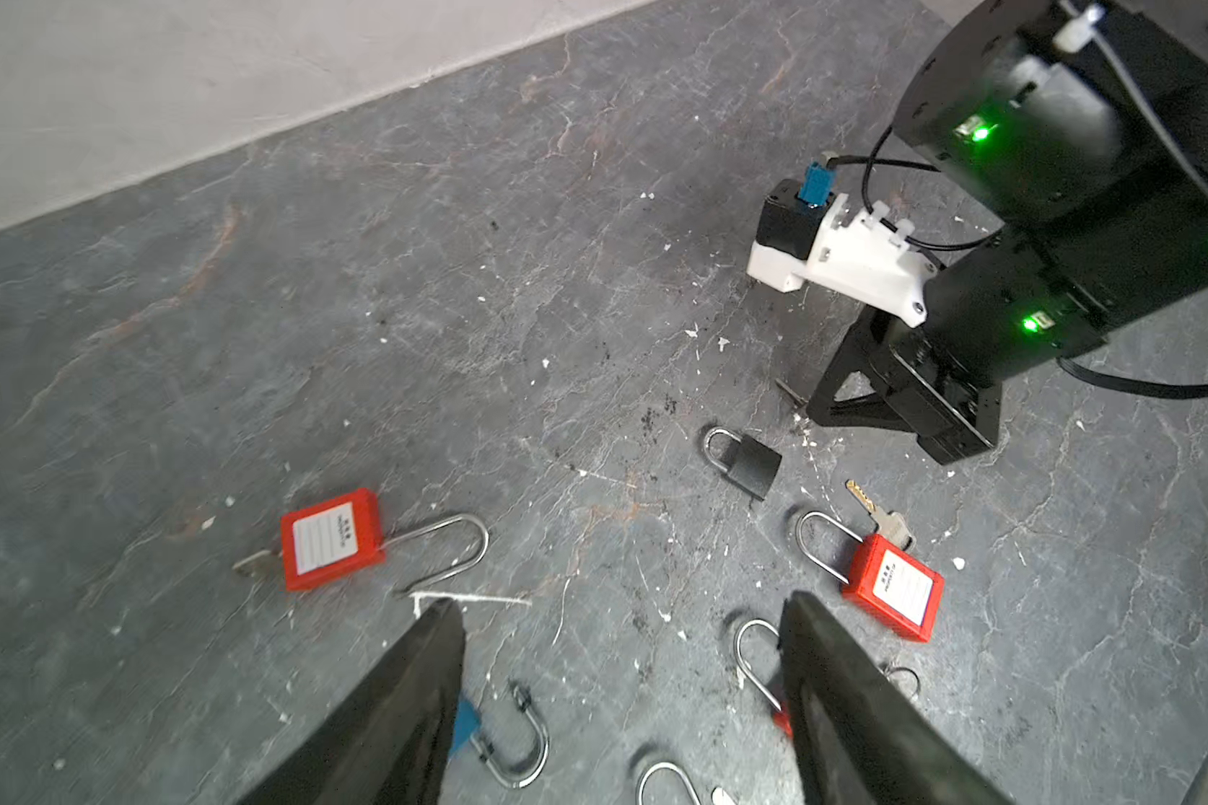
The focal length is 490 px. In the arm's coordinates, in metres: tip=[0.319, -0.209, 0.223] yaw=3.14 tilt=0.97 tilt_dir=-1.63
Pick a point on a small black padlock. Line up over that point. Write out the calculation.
Small black padlock: at (755, 464)
Where the gripper would land: (588, 632)
Gap right in the picture: about 0.108 m
Gap up in the picture: about 0.090 m
Picture right, in the arm's axes = (cos(yaw), sin(yaw)) = (cos(3.14), sin(3.14)) = (-1.000, 0.002)
Picture up, in the arm's axes = (-sin(yaw), cos(yaw)) = (-0.002, -1.000)
Move = gap right * picture right + gap up * picture up = 0.108 * (-1.000, 0.002) + 0.090 * (-0.002, -1.000) = (-0.108, -0.090) m
Goal = tip + move = (0.319, -0.209) + (-0.108, -0.090) = (0.211, -0.299) m
Distance to move = sqrt((-0.108)^2 + (-0.090)^2) = 0.141 m
Already lined up (within 0.02 m)? 0.141 >= 0.02, so no
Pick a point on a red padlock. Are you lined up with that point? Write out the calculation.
Red padlock: at (895, 586)
Where the gripper would land: (588, 632)
Gap right in the picture: about 0.180 m
Gap up in the picture: about 0.020 m
Picture right, in the arm's axes = (cos(yaw), sin(yaw)) = (cos(3.14), sin(3.14)) = (-1.000, 0.002)
Picture up, in the arm's axes = (-sin(yaw), cos(yaw)) = (-0.002, -1.000)
Move = gap right * picture right + gap up * picture up = 0.180 * (-1.000, 0.002) + 0.020 * (-0.002, -1.000) = (-0.180, -0.020) m
Goal = tip + move = (0.319, -0.209) + (-0.180, -0.020) = (0.139, -0.229) m
Distance to move = sqrt((-0.180)^2 + (-0.020)^2) = 0.181 m
Lined up (within 0.02 m)? 0.181 >= 0.02, so no
